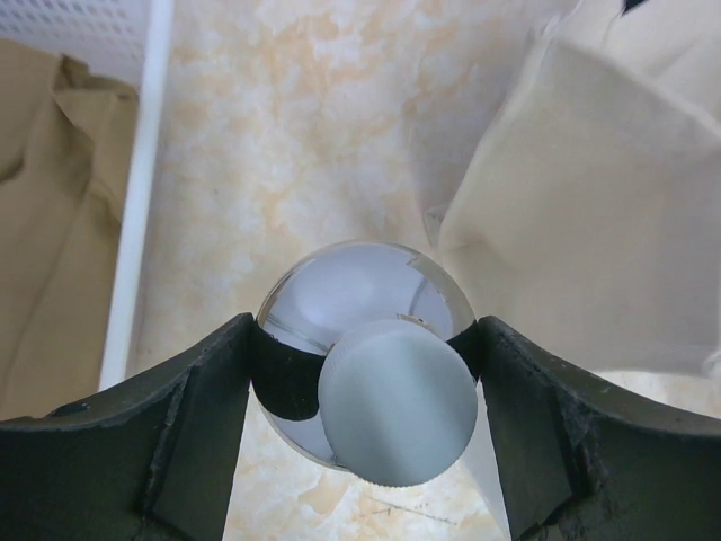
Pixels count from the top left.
<question>I need the depth offset of point (79, 214) relative to point (340, 272), please.
1) 9.0 cm
2) 3.5 cm
3) 14.4 cm
4) 5.6 cm</question>
<answer>3</answer>
<question>Distance of point (472, 92) from camera < 20 cm?
1) No
2) Yes</question>
<answer>1</answer>
<question>When you look at this picture and think about how far things are from the camera, which would you say is nearer, point (213, 129) or point (516, 361)?
1) point (213, 129)
2) point (516, 361)</question>
<answer>2</answer>
<question>Measure how far point (516, 361) and point (472, 92) are from each other.
1) 22.7 cm
2) 33.5 cm
3) 49.5 cm
4) 73.1 cm</question>
<answer>2</answer>
<question>Guess how far point (368, 426) is from the lens.
1) 18.0 cm
2) 9.6 cm</question>
<answer>2</answer>
<question>What depth would a depth sensor at the camera report for point (648, 197)?
1) 28.0 cm
2) 15.5 cm</question>
<answer>2</answer>
